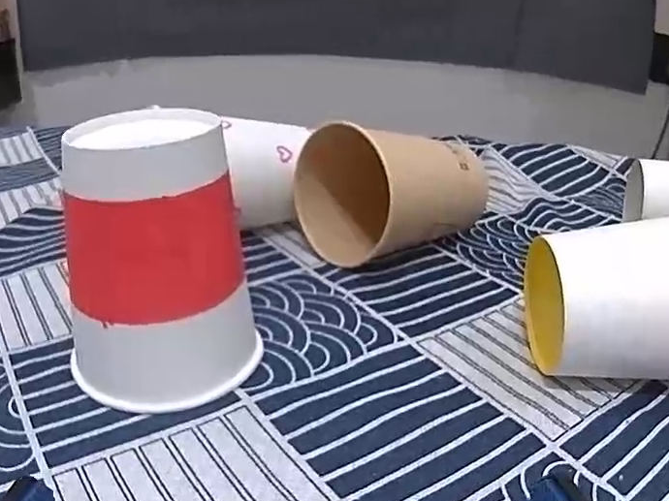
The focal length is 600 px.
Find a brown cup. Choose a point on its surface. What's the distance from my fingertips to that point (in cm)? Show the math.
Where the fingertips would meet: at (289, 480), depth ≈ 12.9 cm
Brown cup: at (369, 193), depth ≈ 31.8 cm
Forward = object depth - fingertip depth = 31.8 - 12.9 = 18.9 cm
Right of the fingertips ≈ 4.6 cm
Down from the fingertips ≈ -10.3 cm
Distance = √(forward² + right² + down²) = √(18.9² + 4.6² + (-10.3)²) = 22.0 cm
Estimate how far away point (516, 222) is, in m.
0.349
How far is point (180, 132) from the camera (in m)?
0.179
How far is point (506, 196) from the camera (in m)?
0.383
